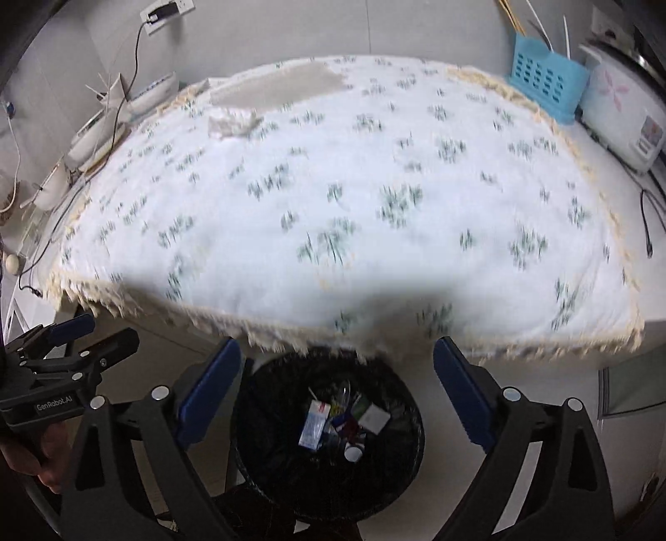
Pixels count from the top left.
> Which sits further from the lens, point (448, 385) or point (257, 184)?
point (257, 184)
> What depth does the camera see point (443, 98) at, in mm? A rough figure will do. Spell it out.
two hundred eighty-seven millimetres
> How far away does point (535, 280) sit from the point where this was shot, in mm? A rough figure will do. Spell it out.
one hundred forty-nine millimetres
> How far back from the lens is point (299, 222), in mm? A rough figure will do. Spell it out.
one hundred ninety-four millimetres
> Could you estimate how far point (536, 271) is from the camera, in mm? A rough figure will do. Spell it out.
one hundred fifty-two millimetres
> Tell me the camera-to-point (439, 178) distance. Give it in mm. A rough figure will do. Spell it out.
two hundred four millimetres
